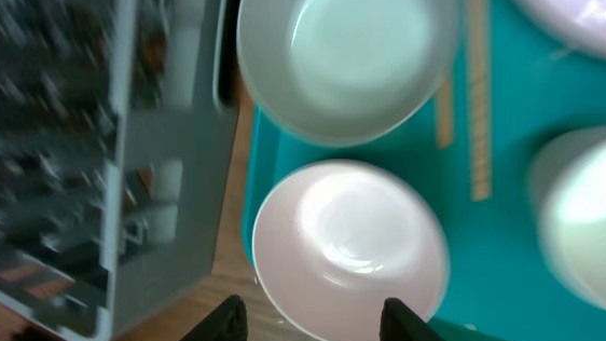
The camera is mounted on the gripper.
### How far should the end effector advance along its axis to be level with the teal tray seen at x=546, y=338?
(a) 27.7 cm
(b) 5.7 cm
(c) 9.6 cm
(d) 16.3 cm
c

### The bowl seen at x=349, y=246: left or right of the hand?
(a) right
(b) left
a

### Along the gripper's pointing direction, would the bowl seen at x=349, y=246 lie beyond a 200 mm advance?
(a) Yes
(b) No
b

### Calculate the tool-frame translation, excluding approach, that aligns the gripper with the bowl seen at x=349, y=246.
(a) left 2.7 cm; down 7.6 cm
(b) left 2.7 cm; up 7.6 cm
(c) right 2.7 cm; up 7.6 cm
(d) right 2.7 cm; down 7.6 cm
d

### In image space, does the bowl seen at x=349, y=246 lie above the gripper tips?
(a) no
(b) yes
b

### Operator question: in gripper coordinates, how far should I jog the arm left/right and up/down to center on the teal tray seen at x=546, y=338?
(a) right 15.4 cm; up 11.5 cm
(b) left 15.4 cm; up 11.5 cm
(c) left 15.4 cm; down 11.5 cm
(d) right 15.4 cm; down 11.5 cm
d

